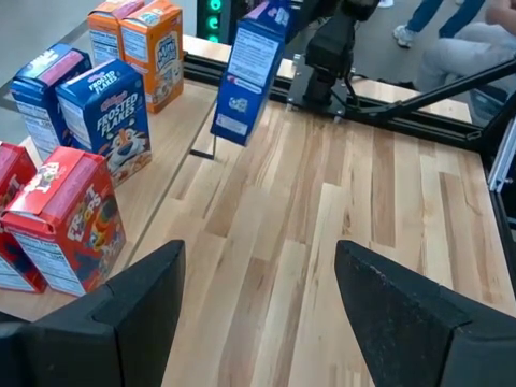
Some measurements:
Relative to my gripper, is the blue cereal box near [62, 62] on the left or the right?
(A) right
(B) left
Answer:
(B) left
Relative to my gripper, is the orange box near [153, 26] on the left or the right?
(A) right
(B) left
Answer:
(B) left
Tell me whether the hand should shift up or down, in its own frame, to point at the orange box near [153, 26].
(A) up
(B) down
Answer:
(A) up
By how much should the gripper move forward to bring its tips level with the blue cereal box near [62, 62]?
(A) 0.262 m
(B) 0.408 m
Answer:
(A) 0.262 m
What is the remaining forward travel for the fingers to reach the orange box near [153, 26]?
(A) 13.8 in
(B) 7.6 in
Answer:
(A) 13.8 in
